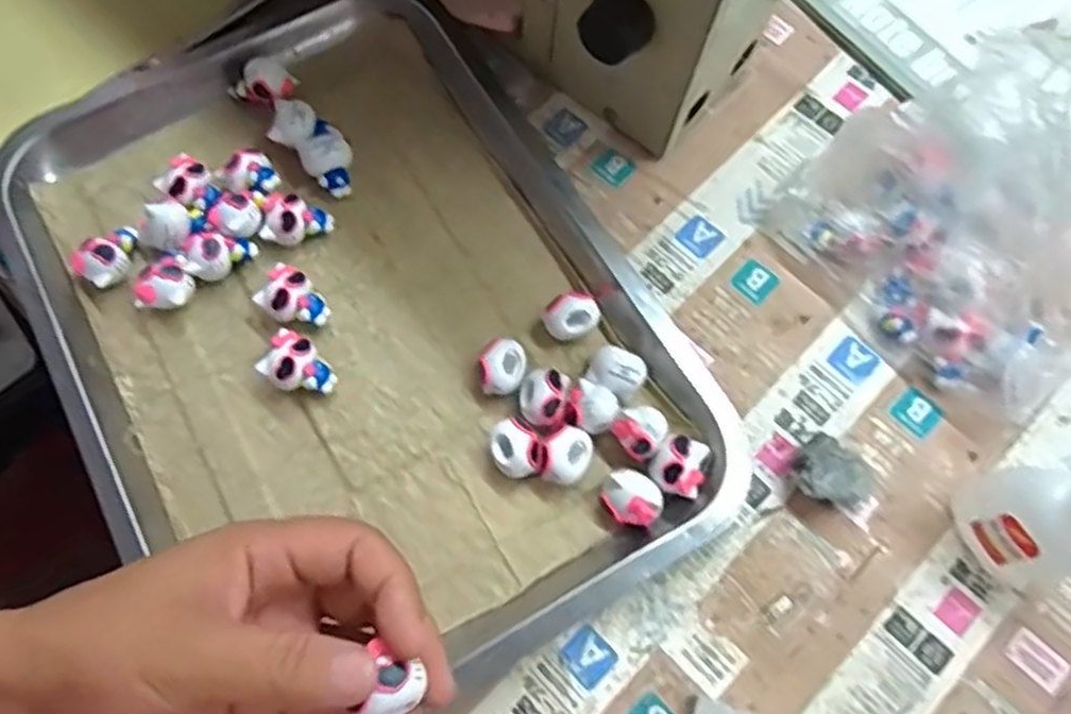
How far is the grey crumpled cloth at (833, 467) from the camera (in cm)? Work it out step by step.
Edge pixels: (795, 454), (871, 496)
Physical span ≈ 3.9 cm
Apparent span = sqrt((871 - 795)^2 + (496 - 454)^2) = 87 px
Focal length ≈ 790 px
Distance from the camera = focal length * physical span / apparent span = 790 * 3.9 / 87 = 35.4 cm
